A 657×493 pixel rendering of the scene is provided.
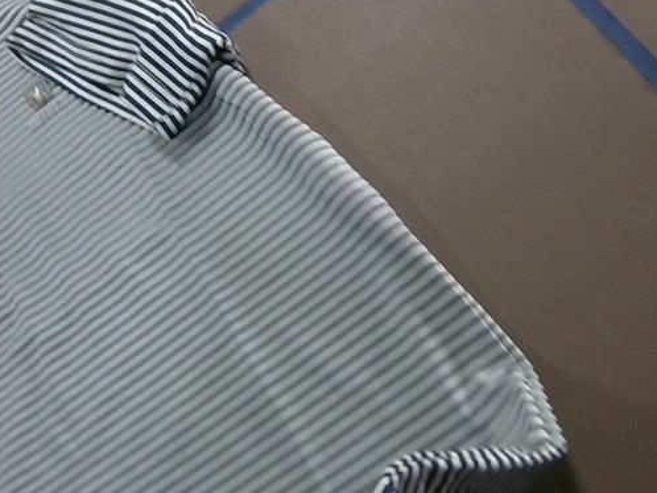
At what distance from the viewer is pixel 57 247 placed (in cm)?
36.3

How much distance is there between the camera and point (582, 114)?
0.29m

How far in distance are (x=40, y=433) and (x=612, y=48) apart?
0.36 m

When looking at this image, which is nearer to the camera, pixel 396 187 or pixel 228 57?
pixel 396 187

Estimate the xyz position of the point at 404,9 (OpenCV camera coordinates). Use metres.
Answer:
(0.042, -0.130, 0.328)

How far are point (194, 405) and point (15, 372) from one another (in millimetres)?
116

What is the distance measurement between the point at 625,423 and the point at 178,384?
0.21 meters

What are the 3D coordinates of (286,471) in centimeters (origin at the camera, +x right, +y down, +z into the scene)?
(-2.0, 10.6, 29.5)

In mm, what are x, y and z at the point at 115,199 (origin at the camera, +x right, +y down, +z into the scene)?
(-124, -27, 357)

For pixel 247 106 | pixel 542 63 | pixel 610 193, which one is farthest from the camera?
pixel 247 106

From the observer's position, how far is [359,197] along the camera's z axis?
1.005ft

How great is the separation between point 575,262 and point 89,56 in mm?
307

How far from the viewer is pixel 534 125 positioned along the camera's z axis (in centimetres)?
29.4

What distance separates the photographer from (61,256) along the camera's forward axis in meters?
0.36

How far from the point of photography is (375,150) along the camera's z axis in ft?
1.05

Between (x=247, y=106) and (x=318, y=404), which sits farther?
(x=247, y=106)

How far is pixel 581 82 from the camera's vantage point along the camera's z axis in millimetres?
291

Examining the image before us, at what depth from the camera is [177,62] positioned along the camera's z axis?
34.8 centimetres

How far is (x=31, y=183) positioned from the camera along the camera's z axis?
1.252 ft

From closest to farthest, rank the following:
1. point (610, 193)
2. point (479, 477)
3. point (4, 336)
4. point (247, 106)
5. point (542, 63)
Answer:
point (479, 477), point (610, 193), point (542, 63), point (247, 106), point (4, 336)

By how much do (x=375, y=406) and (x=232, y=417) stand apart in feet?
0.24

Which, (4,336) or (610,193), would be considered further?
(4,336)

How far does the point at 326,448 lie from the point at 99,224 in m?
0.18
